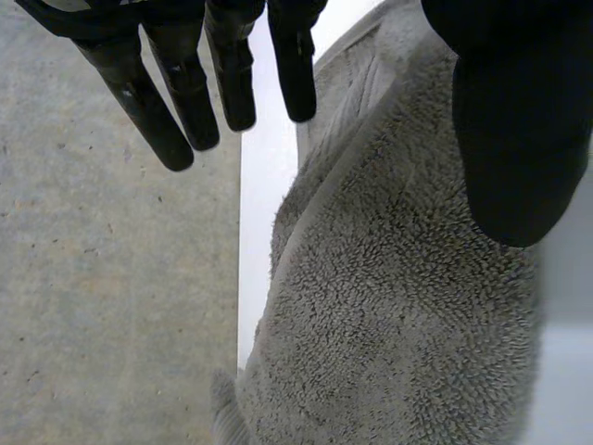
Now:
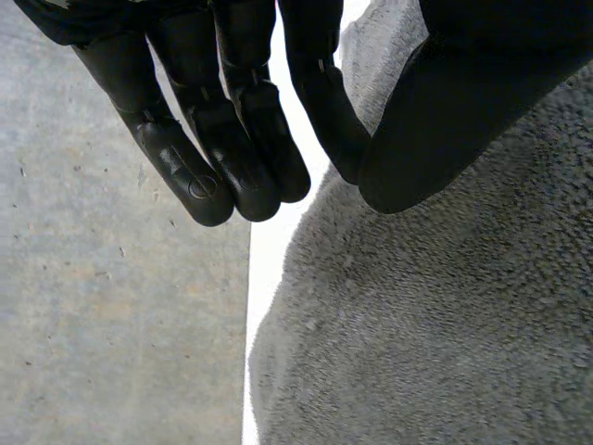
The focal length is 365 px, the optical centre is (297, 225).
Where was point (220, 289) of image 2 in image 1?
[211, 264]
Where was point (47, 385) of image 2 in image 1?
[42, 360]
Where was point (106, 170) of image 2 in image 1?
[91, 147]
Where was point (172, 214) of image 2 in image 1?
[160, 191]
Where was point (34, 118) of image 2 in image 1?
[14, 95]
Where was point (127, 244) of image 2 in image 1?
[115, 221]
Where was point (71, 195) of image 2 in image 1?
[57, 173]
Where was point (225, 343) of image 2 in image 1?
[218, 316]
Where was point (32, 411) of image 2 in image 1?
[28, 385]
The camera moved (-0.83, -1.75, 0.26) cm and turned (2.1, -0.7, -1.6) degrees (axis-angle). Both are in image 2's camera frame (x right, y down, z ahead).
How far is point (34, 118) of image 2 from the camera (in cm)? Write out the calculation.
Match in image 1: (14, 95)
Lens distortion: small
Without the rotation = (14, 95) rotated by (-2.1, 0.7, 1.6) degrees = (28, 103)
Disparity in y = 103 − 118 = -15 px
Pixels from centre = 103 − 225 = -122 px
Depth = (focal length × move down − pixels from centre × move ahead) ÷ disparity = (365 × (-1.75) − (-122) × 0.26) ÷ (-15) = (-638.75 − (-31.72)) ÷ (-15) = -607.03 ÷ (-15) = 40.5 cm
